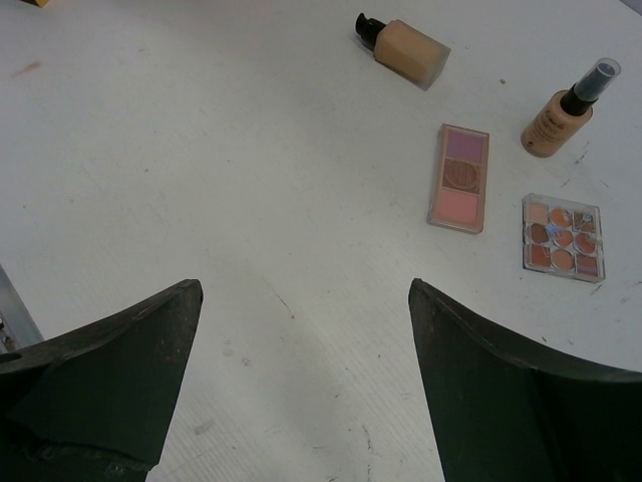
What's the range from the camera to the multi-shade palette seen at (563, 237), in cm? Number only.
34.2
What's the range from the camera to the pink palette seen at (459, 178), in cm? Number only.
35.4
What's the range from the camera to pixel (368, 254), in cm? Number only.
32.9
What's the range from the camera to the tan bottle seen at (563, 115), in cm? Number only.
33.3
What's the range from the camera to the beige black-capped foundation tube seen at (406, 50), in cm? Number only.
38.2
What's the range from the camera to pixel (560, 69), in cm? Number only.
42.2
